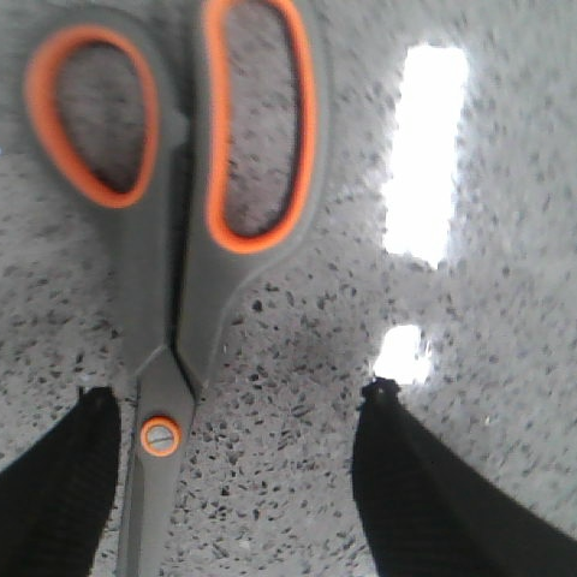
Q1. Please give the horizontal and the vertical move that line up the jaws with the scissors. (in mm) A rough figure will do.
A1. About 15mm left and 9mm up.

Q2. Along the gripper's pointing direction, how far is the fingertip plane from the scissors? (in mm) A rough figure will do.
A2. 43mm along the approach axis.

